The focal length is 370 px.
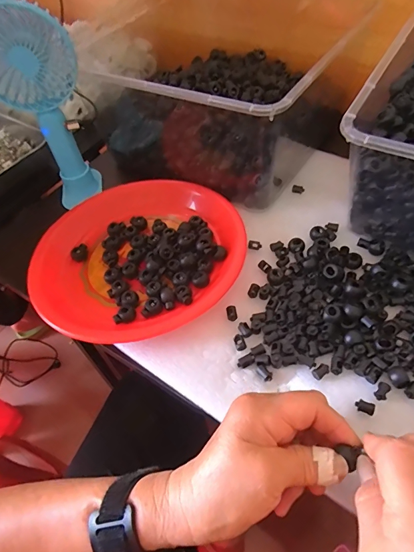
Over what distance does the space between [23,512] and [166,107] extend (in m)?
0.457

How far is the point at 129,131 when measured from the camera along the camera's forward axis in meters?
0.524

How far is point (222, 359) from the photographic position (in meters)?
0.343

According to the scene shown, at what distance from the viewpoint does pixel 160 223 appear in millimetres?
443

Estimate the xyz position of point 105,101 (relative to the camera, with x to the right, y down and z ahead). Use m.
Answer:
(-0.164, -0.281, 0.604)

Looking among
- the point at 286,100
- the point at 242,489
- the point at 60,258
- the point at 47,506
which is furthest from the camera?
the point at 60,258

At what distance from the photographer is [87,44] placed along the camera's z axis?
2.019ft

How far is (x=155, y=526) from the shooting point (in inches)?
9.37

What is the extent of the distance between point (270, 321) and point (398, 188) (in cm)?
16.5

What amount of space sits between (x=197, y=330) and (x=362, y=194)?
20.6 cm

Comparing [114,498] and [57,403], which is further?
[57,403]

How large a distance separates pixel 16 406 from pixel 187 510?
3.348ft

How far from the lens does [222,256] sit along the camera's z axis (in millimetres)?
393

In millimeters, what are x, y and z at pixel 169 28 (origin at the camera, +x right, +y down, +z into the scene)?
(-62, -409, 620)

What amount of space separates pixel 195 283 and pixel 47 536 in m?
0.232

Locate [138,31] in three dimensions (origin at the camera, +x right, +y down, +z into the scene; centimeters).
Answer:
(-11.3, -40.4, 62.1)

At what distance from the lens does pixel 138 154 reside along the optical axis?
507mm

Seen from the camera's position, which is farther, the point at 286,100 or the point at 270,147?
the point at 270,147

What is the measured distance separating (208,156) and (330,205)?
0.157 metres

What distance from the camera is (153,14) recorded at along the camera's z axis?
0.612 m

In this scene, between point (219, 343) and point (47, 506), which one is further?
point (219, 343)

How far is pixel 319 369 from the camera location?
321mm

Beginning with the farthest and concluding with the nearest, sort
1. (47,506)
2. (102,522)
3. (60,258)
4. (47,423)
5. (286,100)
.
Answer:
(47,423)
(60,258)
(286,100)
(47,506)
(102,522)
